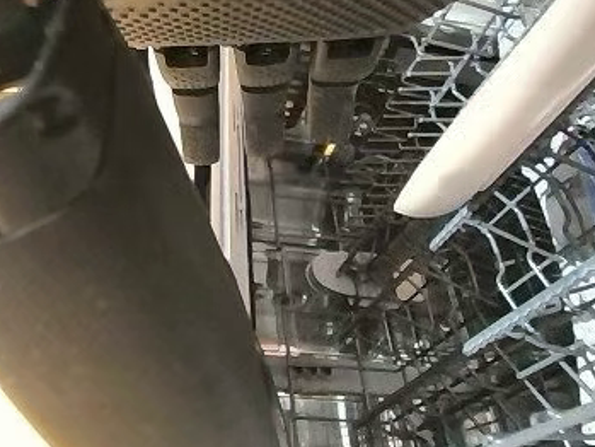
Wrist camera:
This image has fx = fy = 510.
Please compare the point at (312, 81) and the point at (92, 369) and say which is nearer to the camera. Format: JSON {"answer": "point at (92, 369)"}
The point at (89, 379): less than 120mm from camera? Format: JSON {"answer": true}
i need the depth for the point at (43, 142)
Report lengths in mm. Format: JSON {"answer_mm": 48}
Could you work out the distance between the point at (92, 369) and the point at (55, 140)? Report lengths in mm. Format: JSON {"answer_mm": 29}
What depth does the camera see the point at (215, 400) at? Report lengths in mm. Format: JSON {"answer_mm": 73}
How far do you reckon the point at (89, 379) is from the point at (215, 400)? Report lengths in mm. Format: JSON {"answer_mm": 19}
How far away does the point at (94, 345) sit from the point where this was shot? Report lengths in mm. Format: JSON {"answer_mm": 59}
